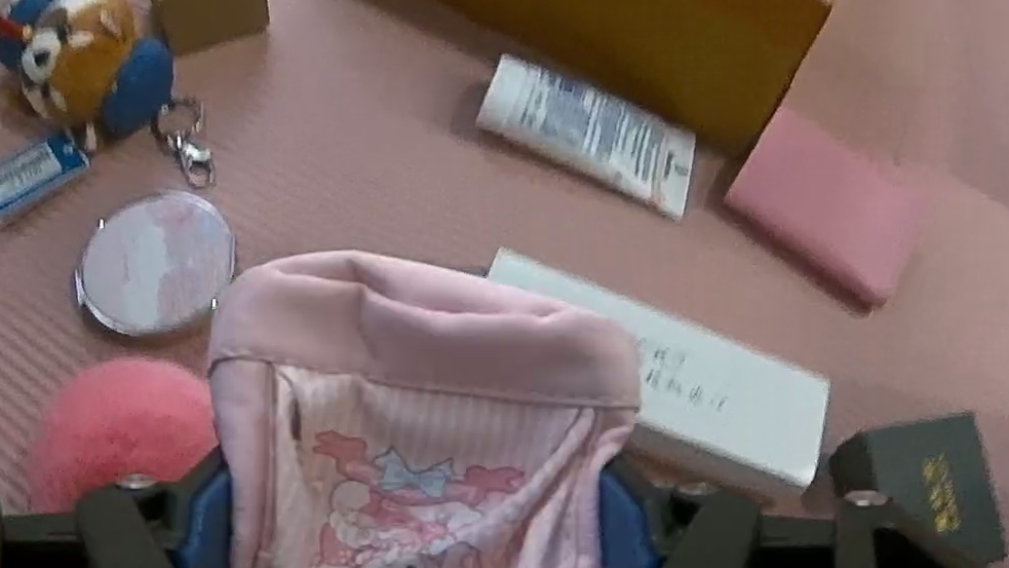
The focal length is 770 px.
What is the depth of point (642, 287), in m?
0.334
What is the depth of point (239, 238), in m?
0.324
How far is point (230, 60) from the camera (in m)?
0.376
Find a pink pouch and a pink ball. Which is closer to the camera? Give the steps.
Pink pouch: at (419, 427), depth: about 11.7 cm
Pink ball: at (133, 413), depth: about 20.8 cm
Depths: 11.7 < 20.8
Closer: pink pouch
